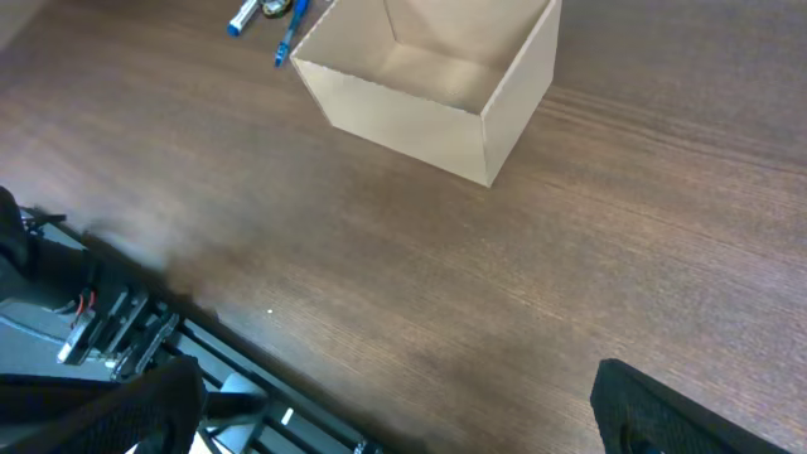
### Where does the box at (426, 71) sit, left or right, with respect to the gripper?
Right.

### Distance of the box at (426, 71) from the lens? Roughly is fine.
0.45 m.

### Which way in the onboard image, up or down, gets the tool pointing at the box at (426, 71)?
Up.

